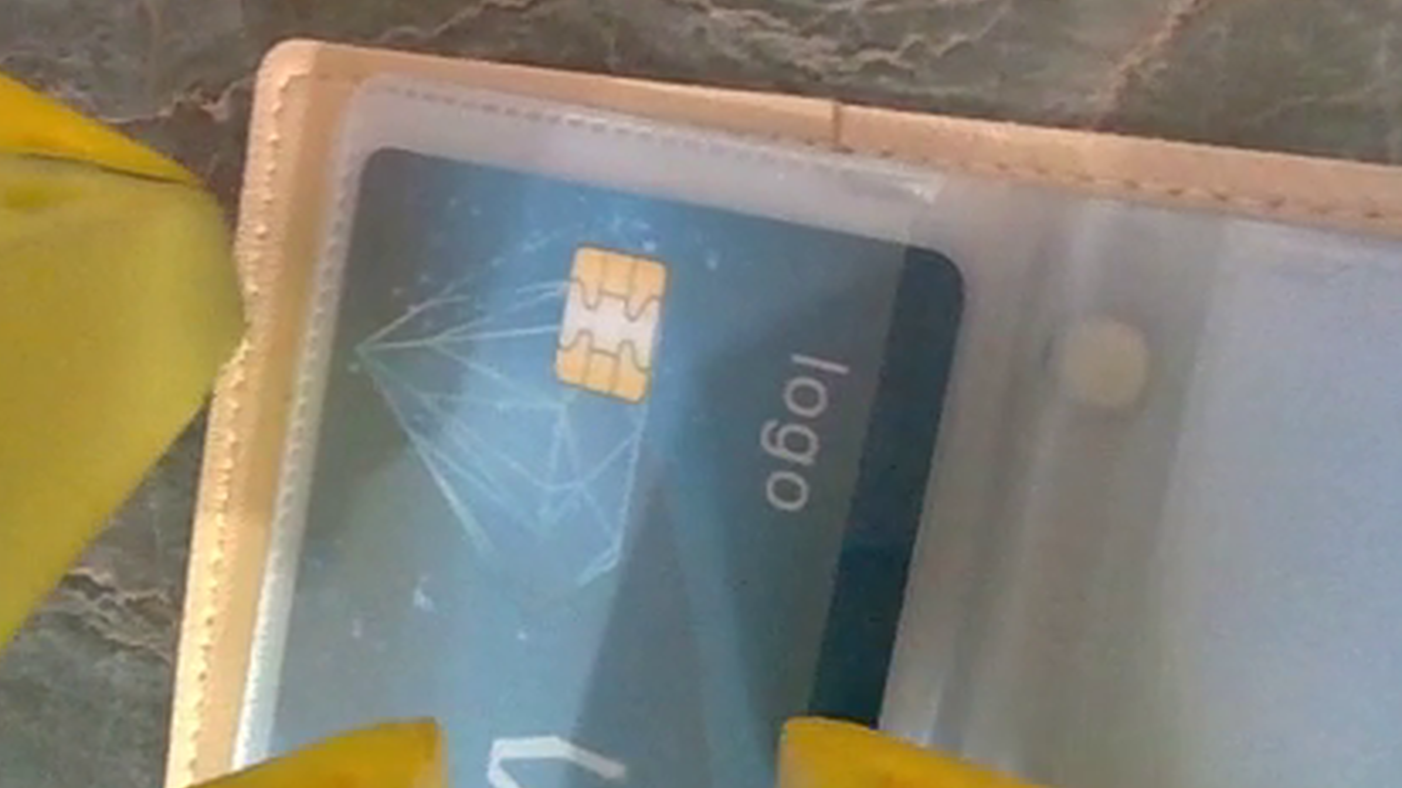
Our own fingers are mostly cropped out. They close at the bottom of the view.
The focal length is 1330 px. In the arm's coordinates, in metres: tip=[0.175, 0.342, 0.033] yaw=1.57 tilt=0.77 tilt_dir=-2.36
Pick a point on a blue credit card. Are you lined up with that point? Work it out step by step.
Blue credit card: pixel (622, 450)
Spot straight below the gripper: (694, 748)
Error right in the image ~ -0.006 m
Error up in the image ~ 0.023 m
Image right, in the arm's axes = (cos(yaw), sin(yaw)) = (cos(1.57), sin(1.57)) = (0.001, 1.000)
Image up, in the arm's axes = (-sin(yaw), cos(yaw)) = (-1.000, 0.001)
Move = error right * image right + error up * image up = -0.006 * (0.001, 1.000) + 0.023 * (-1.000, 0.001) = (-0.023, -0.006) m
Goal = tip + move = (0.175, 0.342) + (-0.023, -0.006) = (0.152, 0.336) m
Length of the move = sqrt((-0.023)**2 + (-0.006)**2) = 0.024 m
Lined up (within 0.02 m)? 0.024 >= 0.02, so no
